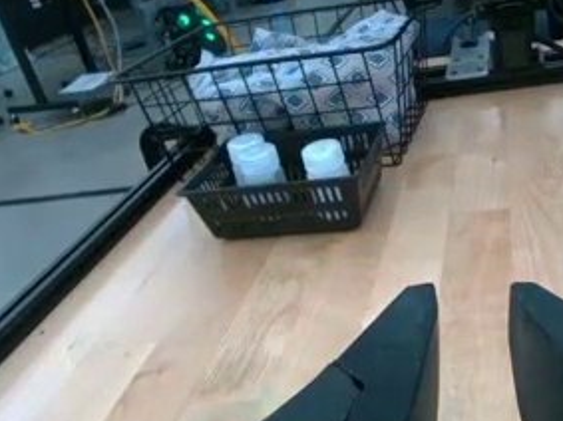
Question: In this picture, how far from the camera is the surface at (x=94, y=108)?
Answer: Maybe 4731 millimeters.

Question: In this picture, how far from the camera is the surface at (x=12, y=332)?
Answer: Maybe 509 millimeters.

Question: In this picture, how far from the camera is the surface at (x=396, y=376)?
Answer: Maybe 71 millimeters.

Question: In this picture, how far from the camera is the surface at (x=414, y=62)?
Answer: Maybe 676 millimeters.

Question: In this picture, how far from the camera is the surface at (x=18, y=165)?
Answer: Maybe 3970 millimeters.

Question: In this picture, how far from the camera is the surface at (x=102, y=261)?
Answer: Maybe 592 millimeters.

